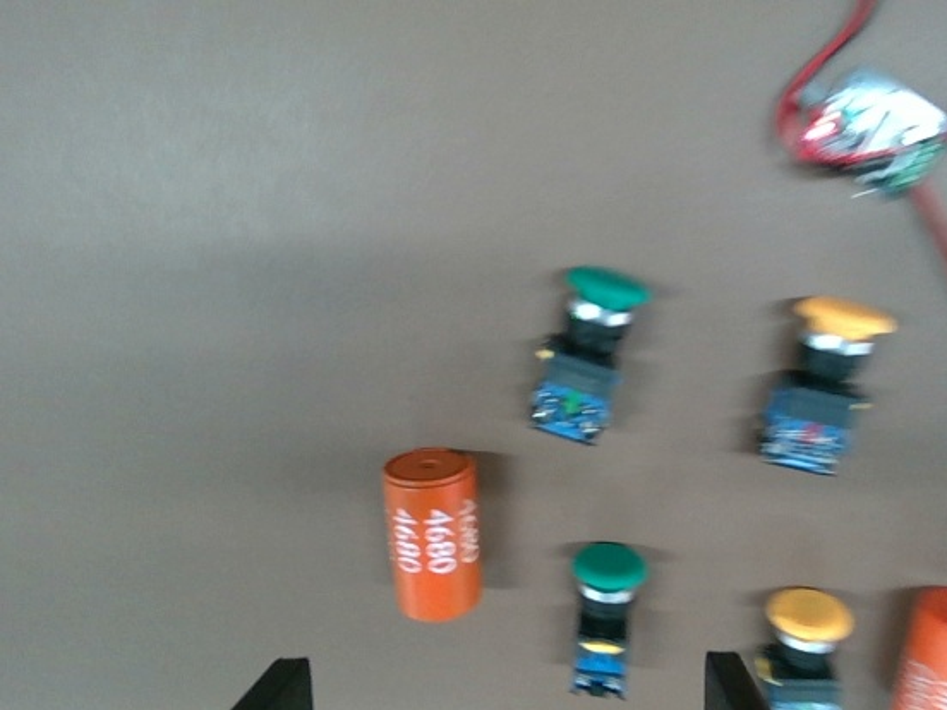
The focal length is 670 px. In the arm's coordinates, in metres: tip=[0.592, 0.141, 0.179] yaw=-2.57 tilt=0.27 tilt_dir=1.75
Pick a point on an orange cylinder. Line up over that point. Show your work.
Orange cylinder: at (429, 481)
Going straight down, the gripper lands at: (567, 435)
Error right in the image ≈ -0.067 m
Error up in the image ≈ -0.020 m
Image right, in the arm's axes = (cos(yaw), sin(yaw)) = (cos(-2.57), sin(-2.57)) = (-0.841, -0.541)
Image up, in the arm's axes = (-sin(yaw), cos(yaw)) = (0.541, -0.841)
Move = error right · image right + error up · image up = -0.067 · (-0.841, -0.541) + (-0.020) · (0.541, -0.841) = (0.046, 0.053) m
Goal = tip + move = (0.592, 0.141) + (0.046, 0.053) = (0.638, 0.194) m
Distance to move = √(0.046² + 0.053²) = 0.070 m
Already lined up (within 0.02 m)? 0.070 ≥ 0.02, so no
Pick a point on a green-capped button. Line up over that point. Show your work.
Green-capped button: at (608, 566)
Going straight down, the gripper lands at: (567, 435)
Error right in the image ≈ 0.020 m
Error up in the image ≈ -0.075 m
Image right, in the arm's axes = (cos(yaw), sin(yaw)) = (cos(-2.57), sin(-2.57)) = (-0.841, -0.541)
Image up, in the arm's axes = (-sin(yaw), cos(yaw)) = (0.541, -0.841)
Move = error right · image right + error up · image up = 0.020 · (-0.841, -0.541) + (-0.075) · (0.541, -0.841) = (-0.057, 0.052) m
Goal = tip + move = (0.592, 0.141) + (-0.057, 0.052) = (0.535, 0.193) m
Distance to move = √((-0.057)² + 0.052²) = 0.077 m
Already lined up (within 0.02 m)? 0.077 ≥ 0.02, so no
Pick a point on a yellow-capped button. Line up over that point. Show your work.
Yellow-capped button: at (829, 316)
Going straight down, the gripper lands at: (567, 435)
Error right in the image ≈ 0.116 m
Error up in the image ≈ 0.057 m
Image right, in the arm's axes = (cos(yaw), sin(yaw)) = (cos(-2.57), sin(-2.57)) = (-0.841, -0.541)
Image up, in the arm's axes = (-sin(yaw), cos(yaw)) = (0.541, -0.841)
Move = error right · image right + error up · image up = 0.116 · (-0.841, -0.541) + 0.057 · (0.541, -0.841) = (-0.067, -0.111) m
Goal = tip + move = (0.592, 0.141) + (-0.067, -0.111) = (0.525, 0.030) m
Distance to move = √((-0.067)² + (-0.111)²) = 0.130 m
Already lined up (within 0.02 m)? 0.130 ≥ 0.02, so no
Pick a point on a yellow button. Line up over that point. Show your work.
Yellow button: at (810, 616)
Going straight down, the gripper lands at: (567, 435)
Error right in the image ≈ 0.125 m
Error up in the image ≈ -0.100 m
Image right, in the arm's axes = (cos(yaw), sin(yaw)) = (cos(-2.57), sin(-2.57)) = (-0.841, -0.541)
Image up, in the arm's axes = (-sin(yaw), cos(yaw)) = (0.541, -0.841)
Move = error right · image right + error up · image up = 0.125 · (-0.841, -0.541) + (-0.100) · (0.541, -0.841) = (-0.159, 0.016) m
Goal = tip + move = (0.592, 0.141) + (-0.159, 0.016) = (0.433, 0.157) m
Distance to move = √((-0.159)² + 0.016²) = 0.160 m
Already lined up (within 0.02 m)? 0.160 ≥ 0.02, so no
